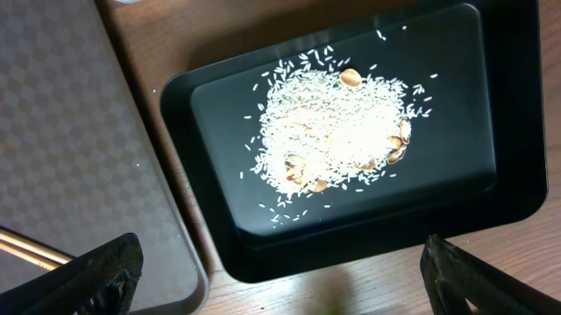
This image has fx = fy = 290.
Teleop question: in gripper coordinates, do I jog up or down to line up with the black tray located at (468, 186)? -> Down
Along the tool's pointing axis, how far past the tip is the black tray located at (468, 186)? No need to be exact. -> Around 0.16 meters
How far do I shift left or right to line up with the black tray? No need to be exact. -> Right 0.18 meters
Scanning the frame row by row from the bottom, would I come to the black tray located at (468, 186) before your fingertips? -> No
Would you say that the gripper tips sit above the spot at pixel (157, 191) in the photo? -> No
